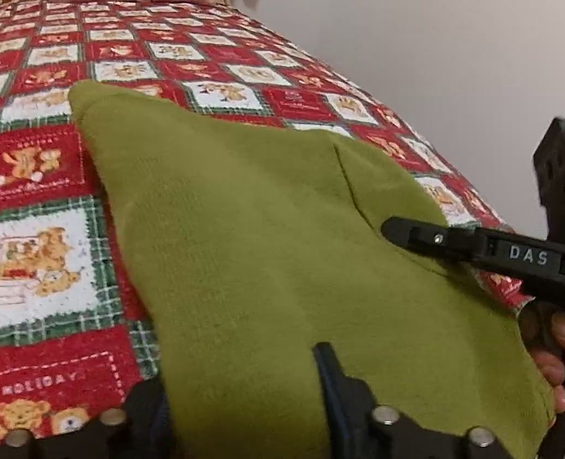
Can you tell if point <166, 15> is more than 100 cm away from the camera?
No.
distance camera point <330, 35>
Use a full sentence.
The range from the camera to point <330, 35> is 157.6 cm.
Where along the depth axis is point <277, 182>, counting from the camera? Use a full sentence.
The distance between the camera and point <277, 182> comes out to 19.8 cm.
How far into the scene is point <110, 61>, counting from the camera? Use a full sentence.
The camera sees point <110, 61> at a depth of 35.8 cm.
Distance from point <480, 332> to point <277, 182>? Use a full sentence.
Point <480, 332> lies at a distance from point <277, 182> of about 15.6 cm.
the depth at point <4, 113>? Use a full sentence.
The picture puts point <4, 113> at a depth of 20.4 cm.
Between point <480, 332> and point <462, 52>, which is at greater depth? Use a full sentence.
In this photo, of point <480, 332> and point <462, 52>, the more distant one is point <462, 52>.
